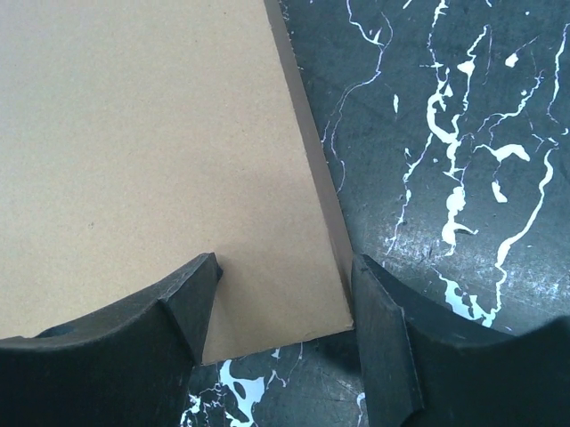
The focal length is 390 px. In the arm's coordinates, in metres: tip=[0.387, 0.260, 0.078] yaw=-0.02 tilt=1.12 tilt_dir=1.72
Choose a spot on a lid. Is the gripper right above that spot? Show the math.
Lid: pixel (119, 160)
Going straight down, the gripper lands at: (287, 264)
Offset right in the image ~ -0.080 m
Offset up in the image ~ 0.050 m
Image right, in the arm's axes = (cos(yaw), sin(yaw)) = (cos(-0.02), sin(-0.02)) = (1.000, -0.020)
Image up, in the arm's axes = (-sin(yaw), cos(yaw)) = (0.020, 1.000)
Move = offset right * image right + offset up * image up = -0.080 * (1.000, -0.020) + 0.050 * (0.020, 1.000) = (-0.079, 0.052) m
Target = tip + move = (0.387, 0.260) + (-0.079, 0.052) = (0.308, 0.312) m
Distance to move = sqrt((-0.079)**2 + 0.052**2) = 0.095 m
Lined up (within 0.02 m)? 0.095 >= 0.02, so no
